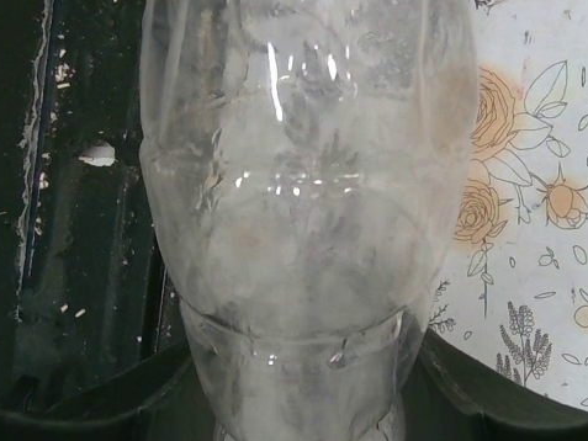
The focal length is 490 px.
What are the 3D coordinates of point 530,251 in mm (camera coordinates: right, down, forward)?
(99, 13, 196)

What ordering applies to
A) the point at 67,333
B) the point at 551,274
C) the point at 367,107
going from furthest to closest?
the point at 67,333, the point at 551,274, the point at 367,107

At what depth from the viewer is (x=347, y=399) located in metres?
0.08

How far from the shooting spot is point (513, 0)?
7.97 inches

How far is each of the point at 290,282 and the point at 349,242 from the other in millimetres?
10

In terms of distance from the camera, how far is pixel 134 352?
0.746 feet

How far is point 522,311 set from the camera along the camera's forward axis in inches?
7.67

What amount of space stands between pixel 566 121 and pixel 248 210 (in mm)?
180

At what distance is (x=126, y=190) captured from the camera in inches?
9.14

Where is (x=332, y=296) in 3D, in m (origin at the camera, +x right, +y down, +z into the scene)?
(0.006, 0.011, 0.070)

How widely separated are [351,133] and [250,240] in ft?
0.07

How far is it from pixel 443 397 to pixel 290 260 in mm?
35

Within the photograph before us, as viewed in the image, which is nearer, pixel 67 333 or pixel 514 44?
pixel 514 44

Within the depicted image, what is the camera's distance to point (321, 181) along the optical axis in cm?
6.6

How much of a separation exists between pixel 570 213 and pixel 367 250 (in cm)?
16.2

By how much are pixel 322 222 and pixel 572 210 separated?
0.554 ft

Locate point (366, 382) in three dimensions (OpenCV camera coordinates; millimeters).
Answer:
(12, 26, 77)

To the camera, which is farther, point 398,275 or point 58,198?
point 58,198

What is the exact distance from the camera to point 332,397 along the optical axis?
7.5 cm

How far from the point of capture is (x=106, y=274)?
0.23 meters

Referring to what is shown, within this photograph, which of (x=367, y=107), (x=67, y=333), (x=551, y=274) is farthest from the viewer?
(x=67, y=333)

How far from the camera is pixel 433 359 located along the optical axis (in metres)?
0.10

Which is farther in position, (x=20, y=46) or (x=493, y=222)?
(x=20, y=46)
